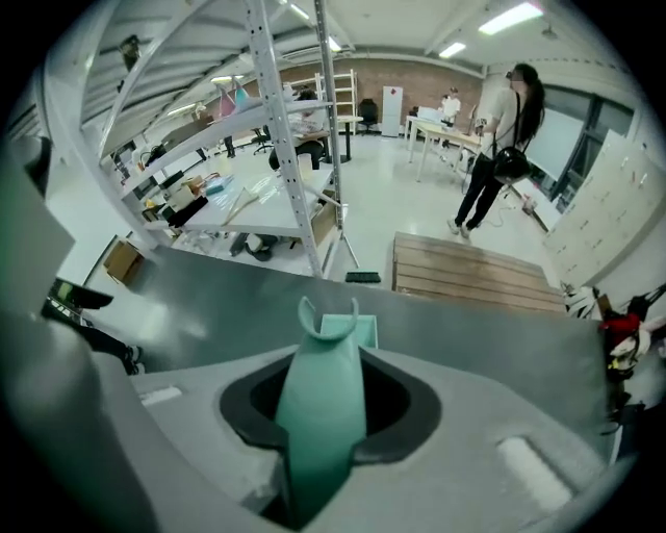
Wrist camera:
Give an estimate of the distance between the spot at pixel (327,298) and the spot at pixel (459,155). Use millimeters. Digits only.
3393

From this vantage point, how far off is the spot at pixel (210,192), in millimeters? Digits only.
948

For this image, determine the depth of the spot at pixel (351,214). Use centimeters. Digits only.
160

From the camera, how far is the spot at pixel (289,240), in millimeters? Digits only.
1177

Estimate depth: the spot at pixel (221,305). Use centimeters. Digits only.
77

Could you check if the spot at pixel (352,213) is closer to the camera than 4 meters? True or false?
True

